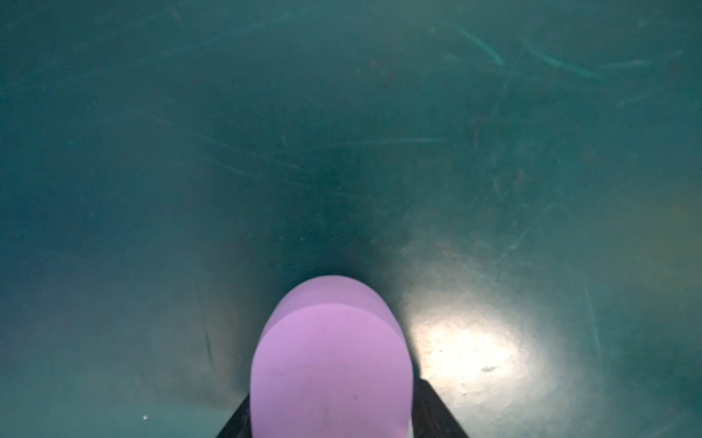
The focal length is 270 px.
1. How much distance separates the camera from the spot at pixel [433, 204]?
1. 85 mm
2. 167 mm
3. 328 mm
1
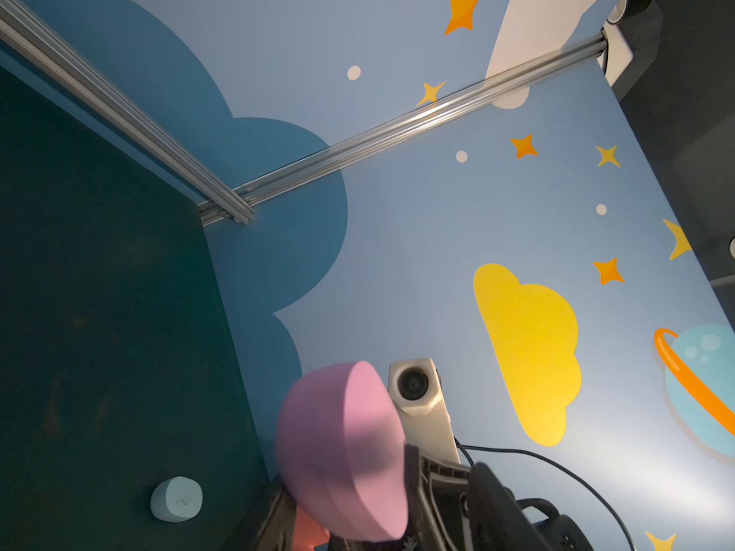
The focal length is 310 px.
2. How much distance separates the camera from the spot at pixel [511, 159]?
1. 2657 mm
2. 5449 mm
3. 1295 mm
4. 632 mm
4
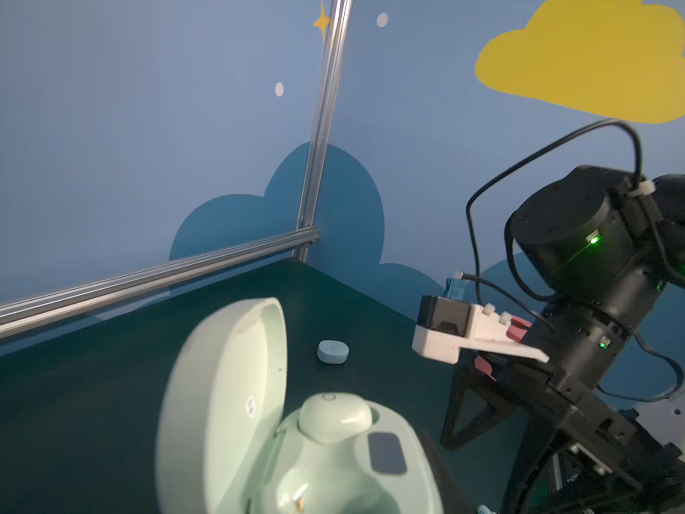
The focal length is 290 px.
3. How much distance separates the camera from the spot at pixel [209, 270]?
1. 1858 mm
2. 562 mm
3. 1248 mm
4. 838 mm
2
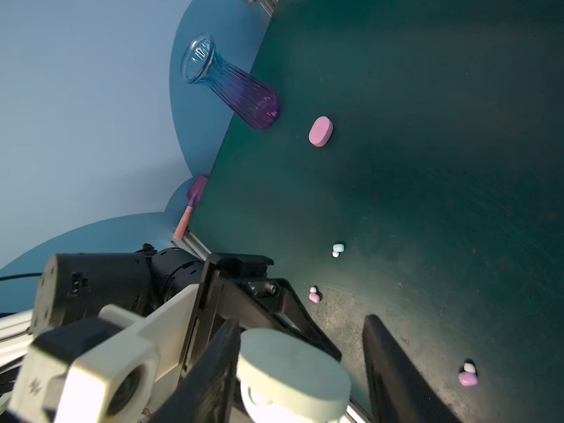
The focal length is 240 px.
4. How much distance separates the camera from the spot at pixel [328, 180]?
1. 4892 mm
2. 2276 mm
3. 493 mm
4. 1059 mm
3
